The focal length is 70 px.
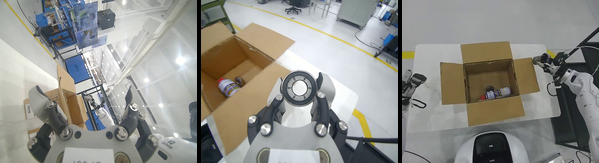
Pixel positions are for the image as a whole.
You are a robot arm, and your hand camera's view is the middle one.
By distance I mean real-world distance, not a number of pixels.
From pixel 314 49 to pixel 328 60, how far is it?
41.1 centimetres

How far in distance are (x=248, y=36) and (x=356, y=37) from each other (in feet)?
9.11

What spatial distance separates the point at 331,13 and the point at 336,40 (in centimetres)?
211.0

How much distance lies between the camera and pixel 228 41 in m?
0.35

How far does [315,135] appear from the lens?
0.179ft

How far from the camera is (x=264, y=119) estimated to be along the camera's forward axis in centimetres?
6.6

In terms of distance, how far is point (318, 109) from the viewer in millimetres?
80

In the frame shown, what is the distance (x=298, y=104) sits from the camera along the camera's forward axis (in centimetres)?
10.4

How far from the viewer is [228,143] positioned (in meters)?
0.13

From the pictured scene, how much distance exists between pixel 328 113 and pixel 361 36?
309.5 centimetres

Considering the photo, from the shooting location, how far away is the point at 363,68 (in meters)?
1.35

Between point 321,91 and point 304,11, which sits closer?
point 321,91

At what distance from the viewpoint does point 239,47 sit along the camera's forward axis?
407 mm

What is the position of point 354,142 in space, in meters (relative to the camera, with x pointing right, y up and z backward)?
(0.644, -0.722, -0.743)

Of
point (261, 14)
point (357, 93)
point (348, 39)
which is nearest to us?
point (357, 93)

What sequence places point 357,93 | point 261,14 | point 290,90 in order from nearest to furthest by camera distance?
point 290,90 < point 357,93 < point 261,14

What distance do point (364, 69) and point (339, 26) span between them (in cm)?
189.2

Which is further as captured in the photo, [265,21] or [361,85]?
[265,21]

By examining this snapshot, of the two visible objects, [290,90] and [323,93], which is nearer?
[323,93]

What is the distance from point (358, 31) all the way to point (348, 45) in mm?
1144

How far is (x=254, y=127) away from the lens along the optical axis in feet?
0.22

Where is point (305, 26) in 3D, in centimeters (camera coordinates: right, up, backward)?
(23.6, 155.1, -217.7)

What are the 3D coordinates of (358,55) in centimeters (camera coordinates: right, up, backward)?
(136.3, 52.1, -157.6)
